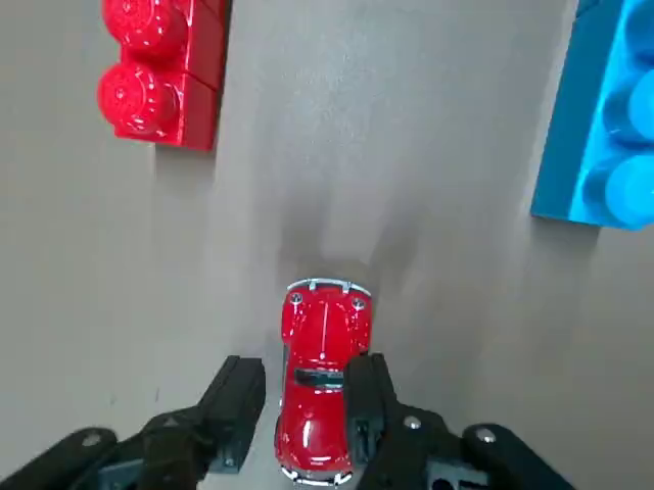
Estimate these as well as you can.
Depth-wise, which is further back, the spot at pixel (571, 324) or the spot at pixel (118, 27)?
The spot at pixel (571, 324)
Distance of the spot at pixel (295, 216) from the lens? Roughly is fine.
Around 209 millimetres
Has the spot at pixel (416, 175) got more than 300 millimetres of space between it and the camera?
No
Estimate depth: the spot at pixel (485, 195). Roughly is fine.
Around 201 millimetres
